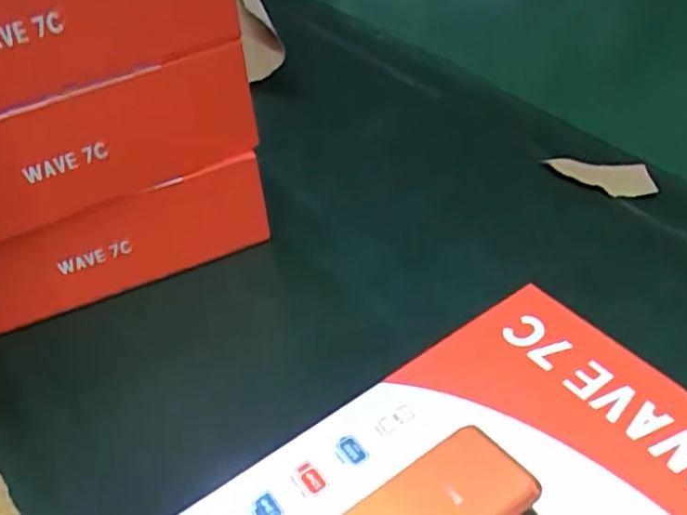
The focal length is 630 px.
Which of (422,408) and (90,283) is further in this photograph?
(90,283)

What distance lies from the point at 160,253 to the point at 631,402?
0.743 ft

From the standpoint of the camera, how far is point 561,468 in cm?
18.4

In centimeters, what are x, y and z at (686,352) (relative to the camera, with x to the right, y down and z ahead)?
(15.6, 4.4, 30.1)

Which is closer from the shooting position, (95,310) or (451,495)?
(451,495)

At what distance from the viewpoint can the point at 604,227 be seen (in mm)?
344

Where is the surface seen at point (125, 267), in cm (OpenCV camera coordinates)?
(-11.3, 0.5, 32.4)

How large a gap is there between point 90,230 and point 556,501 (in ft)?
0.749

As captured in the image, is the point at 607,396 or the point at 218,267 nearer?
the point at 607,396

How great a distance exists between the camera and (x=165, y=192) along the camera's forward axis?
0.299 metres

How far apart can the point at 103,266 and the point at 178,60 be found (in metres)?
0.112

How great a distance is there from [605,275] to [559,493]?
0.173 m

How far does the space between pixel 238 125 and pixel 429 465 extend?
0.927ft

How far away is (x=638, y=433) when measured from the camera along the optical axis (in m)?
0.194

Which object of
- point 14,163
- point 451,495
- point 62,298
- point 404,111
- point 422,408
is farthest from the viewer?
point 404,111

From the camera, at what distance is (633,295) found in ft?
1.049

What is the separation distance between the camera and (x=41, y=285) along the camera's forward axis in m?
0.307

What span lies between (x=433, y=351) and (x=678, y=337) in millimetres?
150

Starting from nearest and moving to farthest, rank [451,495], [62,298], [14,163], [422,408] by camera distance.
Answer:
[451,495] < [422,408] < [14,163] < [62,298]

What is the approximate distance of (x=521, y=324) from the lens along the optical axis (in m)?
0.226

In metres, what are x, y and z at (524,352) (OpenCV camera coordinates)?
(0.061, 0.032, 0.218)

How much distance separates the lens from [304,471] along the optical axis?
18.8cm

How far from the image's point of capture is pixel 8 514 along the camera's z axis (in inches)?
9.59
